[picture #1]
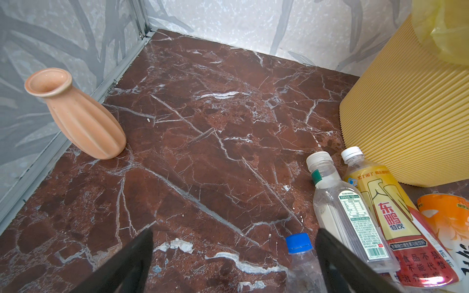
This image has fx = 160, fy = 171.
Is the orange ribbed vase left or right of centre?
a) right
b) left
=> b)
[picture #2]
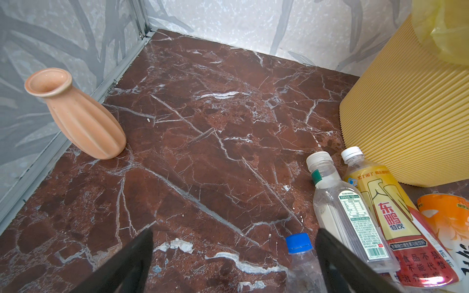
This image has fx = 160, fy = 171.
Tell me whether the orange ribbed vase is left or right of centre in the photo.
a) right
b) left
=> b)
